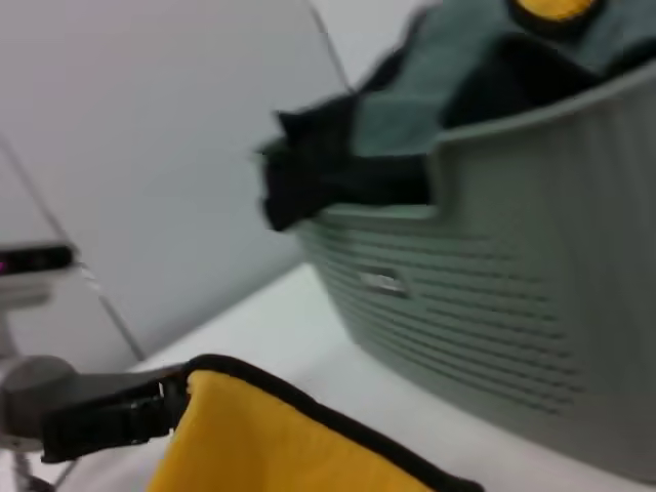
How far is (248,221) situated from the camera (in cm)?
84.1

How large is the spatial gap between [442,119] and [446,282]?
9.1 centimetres

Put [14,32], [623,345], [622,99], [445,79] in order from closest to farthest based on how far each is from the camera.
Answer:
[622,99] → [623,345] → [445,79] → [14,32]

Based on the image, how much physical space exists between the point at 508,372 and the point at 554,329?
65mm

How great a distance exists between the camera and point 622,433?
1.039 ft

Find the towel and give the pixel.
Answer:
(278, 442)

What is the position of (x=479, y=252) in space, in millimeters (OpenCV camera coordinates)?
(72, 3, 311)

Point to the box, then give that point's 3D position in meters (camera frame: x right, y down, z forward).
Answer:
(492, 309), at (0.084, 0.033, 0.333)

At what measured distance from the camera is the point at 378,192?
0.345 m

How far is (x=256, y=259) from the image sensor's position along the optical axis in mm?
858

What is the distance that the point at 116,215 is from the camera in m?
0.760

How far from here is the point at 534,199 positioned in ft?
0.862

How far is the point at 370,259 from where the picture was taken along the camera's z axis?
39.6cm

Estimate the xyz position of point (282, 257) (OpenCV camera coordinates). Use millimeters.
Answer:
(-74, 14, 874)

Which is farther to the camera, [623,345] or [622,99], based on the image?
[623,345]

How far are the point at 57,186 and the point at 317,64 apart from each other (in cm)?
36.0

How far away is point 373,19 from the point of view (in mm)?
743

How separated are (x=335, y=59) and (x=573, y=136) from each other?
0.637m
